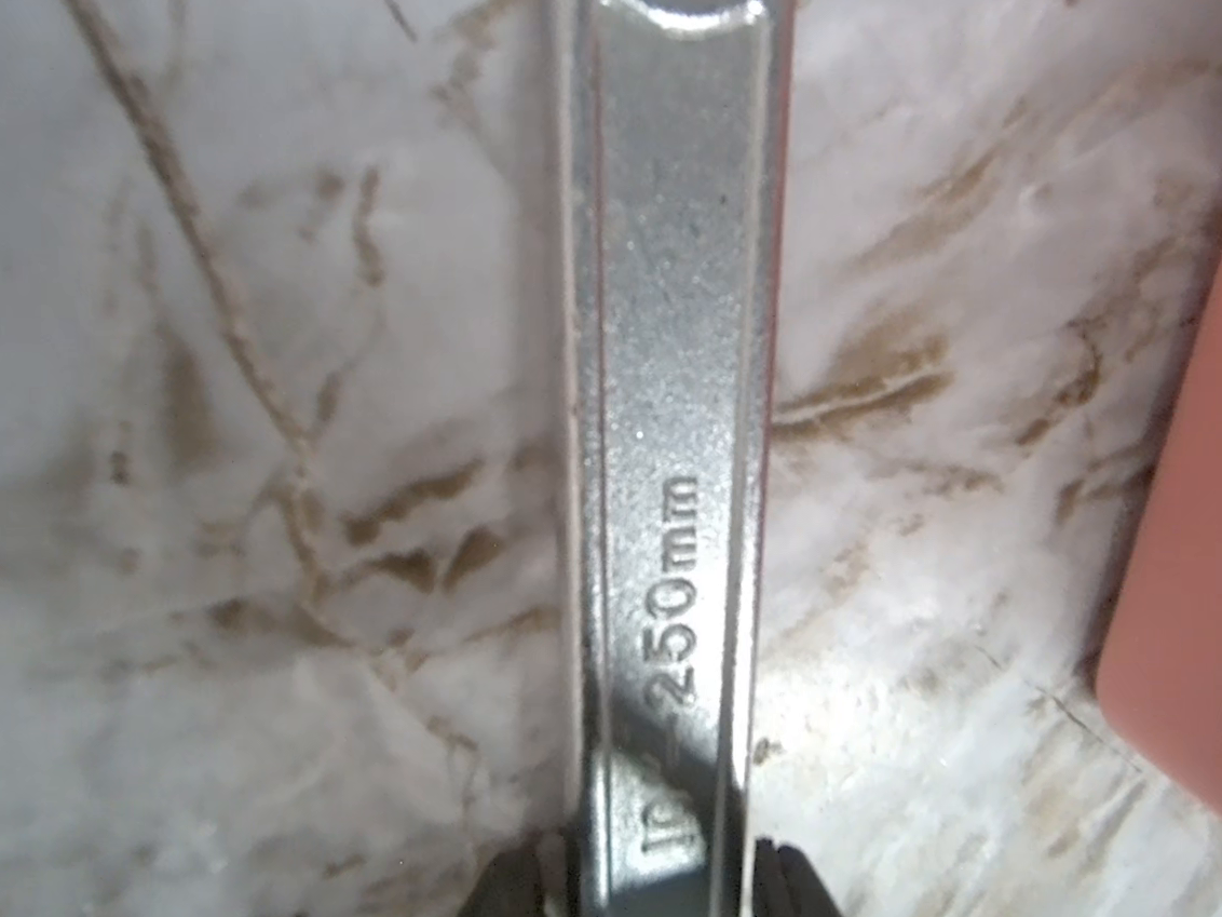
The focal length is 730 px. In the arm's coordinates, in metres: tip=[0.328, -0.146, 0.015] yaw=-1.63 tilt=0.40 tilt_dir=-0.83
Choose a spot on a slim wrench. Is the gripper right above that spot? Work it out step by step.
Slim wrench: at (666, 12)
Where the gripper would land: (653, 882)
Error right in the image ≈ -0.002 m
Error up in the image ≈ 0.093 m
Image right, in the arm's axes = (cos(yaw), sin(yaw)) = (cos(-1.63), sin(-1.63)) = (-0.059, -0.998)
Image up, in the arm's axes = (-sin(yaw), cos(yaw)) = (0.998, -0.059)
Move = error right × image right + error up × image up = -0.002 × (-0.059, -0.998) + 0.093 × (0.998, -0.059) = (0.093, -0.003) m
Target = tip + move = (0.328, -0.146) + (0.093, -0.003) = (0.421, -0.149) m
Length of the move = √(0.093² + (-0.003)²) = 0.093 m
Lined up (within 0.02 m)? 0.093 ≥ 0.02, so no
